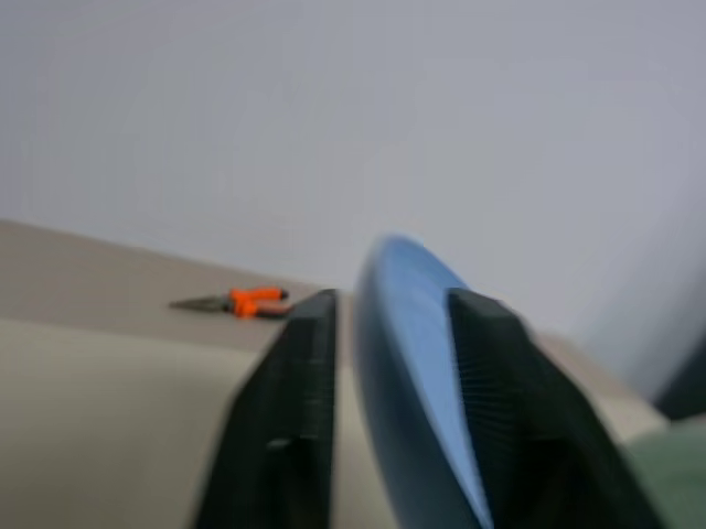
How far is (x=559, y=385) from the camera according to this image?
0.227 feet

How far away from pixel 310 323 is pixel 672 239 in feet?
3.33

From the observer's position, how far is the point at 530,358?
2.84 inches

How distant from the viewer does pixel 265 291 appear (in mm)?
565

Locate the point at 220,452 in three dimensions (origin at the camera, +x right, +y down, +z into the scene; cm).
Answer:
(-2.0, 2.8, 6.5)

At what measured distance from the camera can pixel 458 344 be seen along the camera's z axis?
9.1 centimetres

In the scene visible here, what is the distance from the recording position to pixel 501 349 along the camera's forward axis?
74mm

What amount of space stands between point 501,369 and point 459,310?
2.2 centimetres

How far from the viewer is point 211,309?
0.51 metres

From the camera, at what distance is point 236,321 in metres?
0.51

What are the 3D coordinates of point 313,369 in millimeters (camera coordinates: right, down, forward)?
(-6, 17, 70)

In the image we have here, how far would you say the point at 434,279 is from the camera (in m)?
0.27

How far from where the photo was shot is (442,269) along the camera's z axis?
282 millimetres

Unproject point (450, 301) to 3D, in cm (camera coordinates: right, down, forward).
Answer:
(2.2, 0.8, 9.8)
